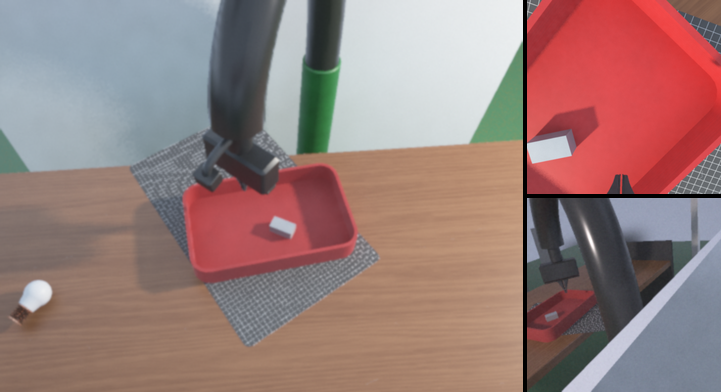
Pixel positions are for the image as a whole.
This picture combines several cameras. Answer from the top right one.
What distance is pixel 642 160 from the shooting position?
0.196 m

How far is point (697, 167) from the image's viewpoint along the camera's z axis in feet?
0.658

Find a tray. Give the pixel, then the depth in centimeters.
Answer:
(611, 97), 18.3 centimeters

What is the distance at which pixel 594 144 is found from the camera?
19.2cm

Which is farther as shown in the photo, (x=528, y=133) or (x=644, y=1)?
(x=528, y=133)

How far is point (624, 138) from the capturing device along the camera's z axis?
0.191 m

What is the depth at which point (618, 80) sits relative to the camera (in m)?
0.179

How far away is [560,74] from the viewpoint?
0.585ft

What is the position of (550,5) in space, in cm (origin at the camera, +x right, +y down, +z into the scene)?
(-5.5, -6.9, 13.1)

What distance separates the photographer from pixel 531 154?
17.5 centimetres

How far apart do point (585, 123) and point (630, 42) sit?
0.096m

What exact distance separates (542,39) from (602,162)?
0.461 feet

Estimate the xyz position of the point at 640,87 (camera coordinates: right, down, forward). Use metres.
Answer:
(0.017, -0.010, 0.181)

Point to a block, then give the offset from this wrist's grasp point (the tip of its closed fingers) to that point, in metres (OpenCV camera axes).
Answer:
(551, 146), offset (-0.070, -0.002, 0.062)

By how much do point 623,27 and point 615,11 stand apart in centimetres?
1.6

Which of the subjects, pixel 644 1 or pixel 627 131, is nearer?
pixel 644 1

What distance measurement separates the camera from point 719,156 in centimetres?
19.8

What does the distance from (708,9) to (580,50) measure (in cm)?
13.2
